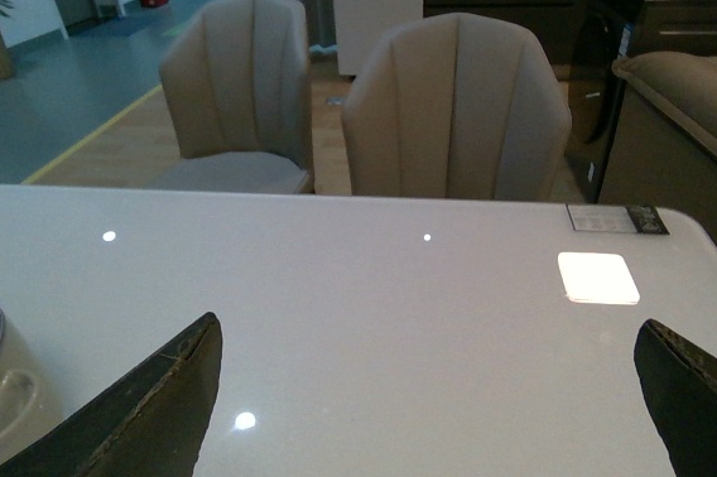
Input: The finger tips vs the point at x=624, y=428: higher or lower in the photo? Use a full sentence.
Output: The finger tips are higher in the photo.
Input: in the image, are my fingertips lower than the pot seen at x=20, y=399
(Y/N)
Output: N.
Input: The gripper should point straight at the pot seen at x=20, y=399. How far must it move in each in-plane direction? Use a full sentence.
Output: For a straight-on approach to the pot seen at x=20, y=399, shift the end effector 279 mm left and 229 mm down.
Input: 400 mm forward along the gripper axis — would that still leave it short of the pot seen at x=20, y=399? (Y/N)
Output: N
